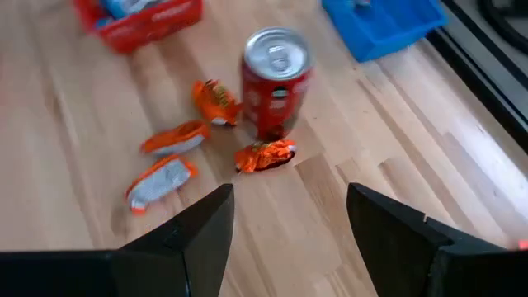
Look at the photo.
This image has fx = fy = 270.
**After a 200mm push forward along its pointing axis, is the end effector still shy of the red drink can at (276, 78)?**
no

**What lateral offset separates the red drink can at (276, 78) from the gripper's fingertips? No need to be exact.**
5mm left

**To aim straight at the red drink can at (276, 78), how far up or down in the end effector's frame should the gripper travel? No need to be exact.**
33mm up

